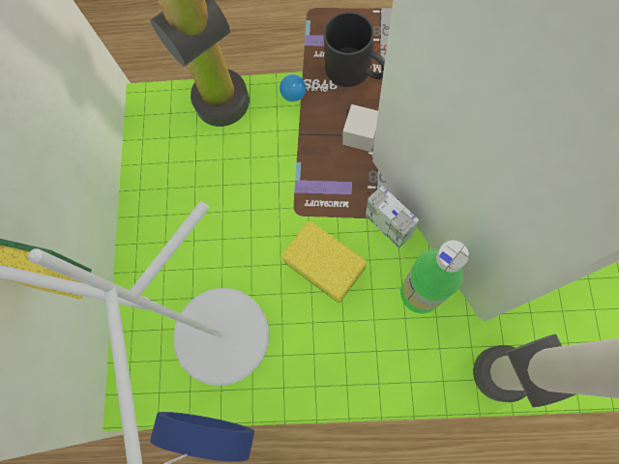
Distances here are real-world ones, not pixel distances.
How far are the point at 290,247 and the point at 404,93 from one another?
28.2 centimetres

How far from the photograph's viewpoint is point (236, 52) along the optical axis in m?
1.953

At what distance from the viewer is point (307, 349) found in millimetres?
751

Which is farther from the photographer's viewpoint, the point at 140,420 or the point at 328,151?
the point at 328,151

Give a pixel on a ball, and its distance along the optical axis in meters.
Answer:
(292,88), 0.824 meters

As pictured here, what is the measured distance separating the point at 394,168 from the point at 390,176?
1.46 inches

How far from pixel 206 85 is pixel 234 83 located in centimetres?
7.7

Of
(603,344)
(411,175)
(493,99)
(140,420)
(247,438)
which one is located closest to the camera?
(603,344)

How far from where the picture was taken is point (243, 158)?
841 millimetres

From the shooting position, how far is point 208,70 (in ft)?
2.422

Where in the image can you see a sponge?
(324, 261)

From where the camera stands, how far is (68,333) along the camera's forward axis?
0.655 meters

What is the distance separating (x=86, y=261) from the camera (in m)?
0.714

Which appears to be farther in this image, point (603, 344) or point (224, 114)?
point (224, 114)

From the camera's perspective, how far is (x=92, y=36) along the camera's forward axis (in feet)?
2.526

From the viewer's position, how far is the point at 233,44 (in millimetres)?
1963

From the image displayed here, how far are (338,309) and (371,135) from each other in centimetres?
26.2

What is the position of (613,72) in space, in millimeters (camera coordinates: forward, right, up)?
(292, 169, 89)

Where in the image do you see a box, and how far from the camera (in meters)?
(391, 217), 0.714 meters

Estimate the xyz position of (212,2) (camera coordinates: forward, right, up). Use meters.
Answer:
(0.659, -0.121, 0.287)
